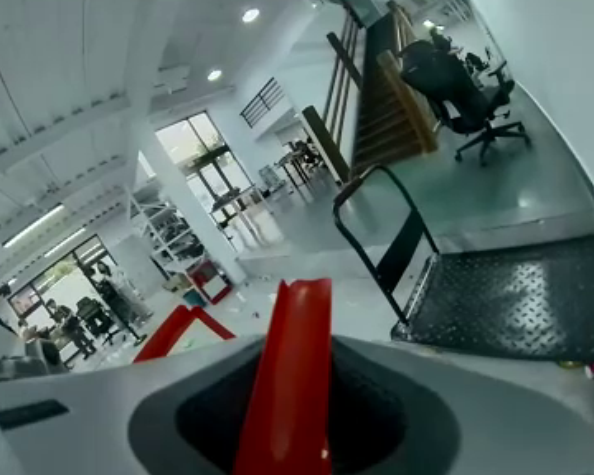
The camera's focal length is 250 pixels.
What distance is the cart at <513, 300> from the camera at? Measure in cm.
79.9

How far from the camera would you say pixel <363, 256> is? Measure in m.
0.942

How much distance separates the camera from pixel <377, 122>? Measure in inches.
139.4

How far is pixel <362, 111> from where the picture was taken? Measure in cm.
395.3

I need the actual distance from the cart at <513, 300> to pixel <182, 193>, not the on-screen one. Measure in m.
3.412

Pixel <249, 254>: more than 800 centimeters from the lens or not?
No.

